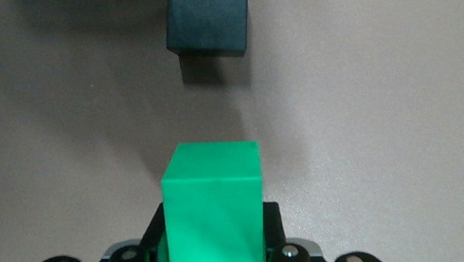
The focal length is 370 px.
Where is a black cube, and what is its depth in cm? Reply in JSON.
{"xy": [207, 0], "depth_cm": 15.3}
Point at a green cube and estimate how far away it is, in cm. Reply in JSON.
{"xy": [212, 180], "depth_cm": 12.3}
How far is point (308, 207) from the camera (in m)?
0.19
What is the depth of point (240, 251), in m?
0.12
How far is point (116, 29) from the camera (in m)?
0.19
